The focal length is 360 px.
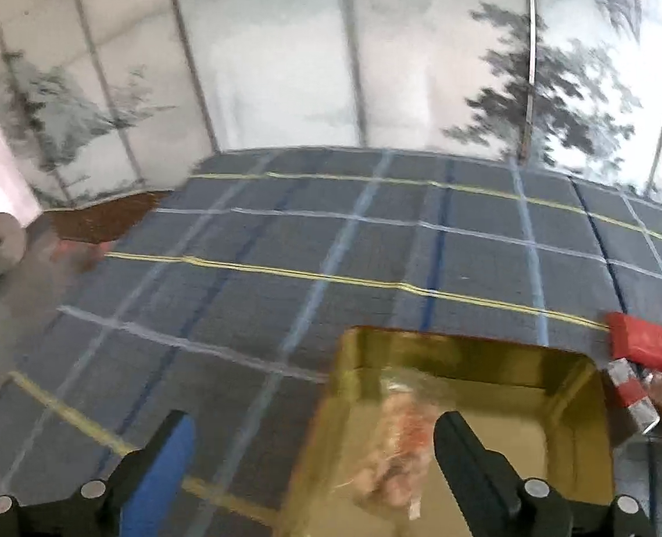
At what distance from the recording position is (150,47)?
0.943 meters

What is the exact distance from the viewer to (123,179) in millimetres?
1407

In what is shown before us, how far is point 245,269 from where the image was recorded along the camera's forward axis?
0.372 meters

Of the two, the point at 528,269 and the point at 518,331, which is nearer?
the point at 518,331

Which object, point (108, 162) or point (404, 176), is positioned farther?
point (108, 162)

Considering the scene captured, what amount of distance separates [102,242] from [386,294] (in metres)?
1.905

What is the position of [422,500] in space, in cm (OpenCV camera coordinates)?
(5.8, 13.8, 17.8)

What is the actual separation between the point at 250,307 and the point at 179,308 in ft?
0.256

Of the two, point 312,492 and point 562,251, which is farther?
point 562,251

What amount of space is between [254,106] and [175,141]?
1.216ft

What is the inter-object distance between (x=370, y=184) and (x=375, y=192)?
0.98 inches

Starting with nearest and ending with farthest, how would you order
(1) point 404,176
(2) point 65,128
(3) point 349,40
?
(1) point 404,176, (3) point 349,40, (2) point 65,128

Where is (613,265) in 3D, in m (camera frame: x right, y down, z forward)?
(0.328, -0.018, 0.322)

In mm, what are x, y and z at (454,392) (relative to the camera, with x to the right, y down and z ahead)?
(89, 86, 233)

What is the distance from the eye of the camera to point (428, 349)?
22.5cm

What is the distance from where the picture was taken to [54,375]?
0.282 m

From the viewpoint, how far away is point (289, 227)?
1.394 feet

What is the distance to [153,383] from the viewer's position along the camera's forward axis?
26.8 cm

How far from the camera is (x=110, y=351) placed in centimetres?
30.0

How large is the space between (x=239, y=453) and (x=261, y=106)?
1067 millimetres

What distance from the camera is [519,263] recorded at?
0.338m

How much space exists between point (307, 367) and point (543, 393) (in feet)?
0.605

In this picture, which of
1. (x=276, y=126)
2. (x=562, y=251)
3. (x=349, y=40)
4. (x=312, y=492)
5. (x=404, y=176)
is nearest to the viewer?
(x=312, y=492)
